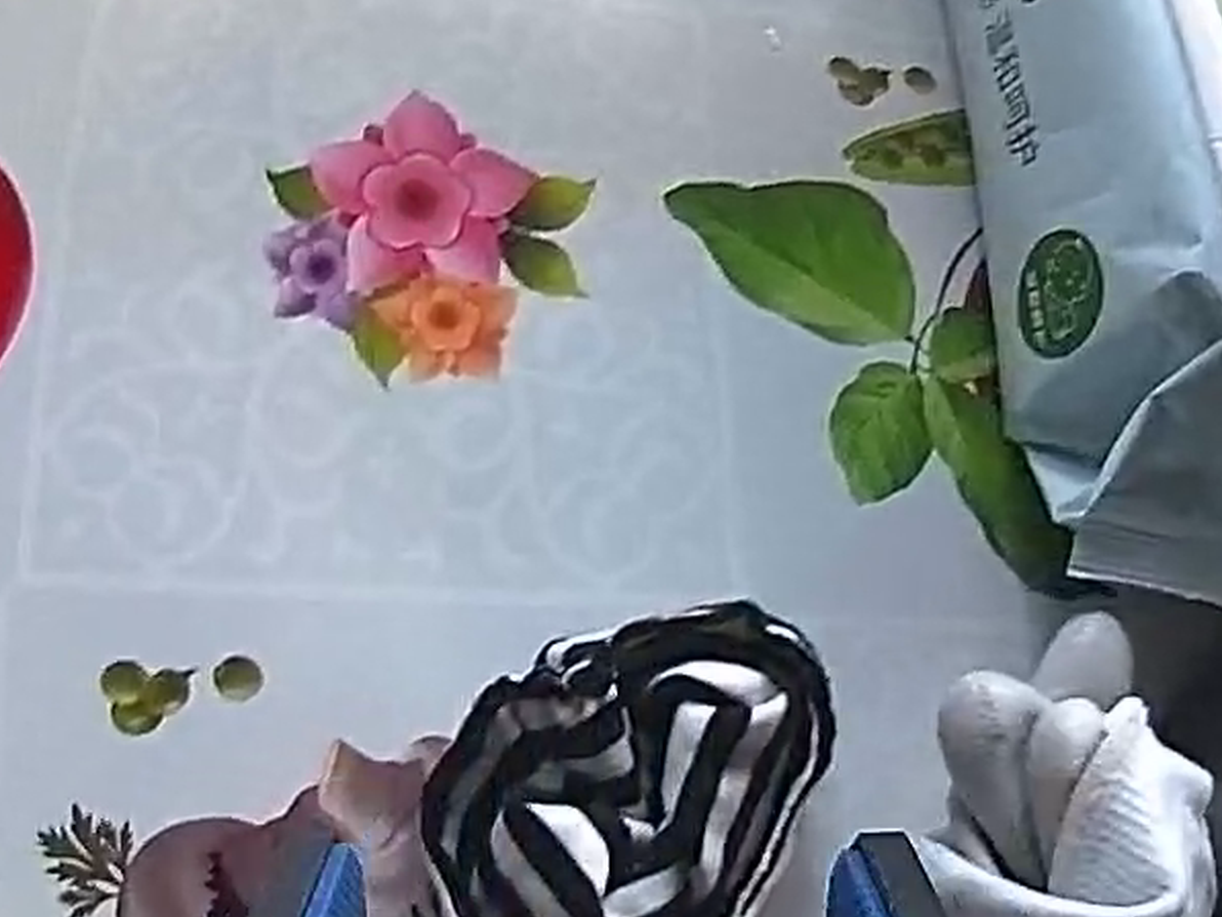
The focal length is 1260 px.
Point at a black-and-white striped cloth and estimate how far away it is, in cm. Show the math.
Location: (609, 813)
Edge pixels: (429, 862), (823, 771)
Size in the image = sqrt((823 - 429)**2 + (862 - 771)**2) = 404 px
Physical size ~ 6.1 cm
Depth = focal length * physical size / size in the image = 1260 * 6.1 / 404 = 19.0 cm
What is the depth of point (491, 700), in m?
0.19
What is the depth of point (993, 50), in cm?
23.6
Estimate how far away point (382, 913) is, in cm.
19.3
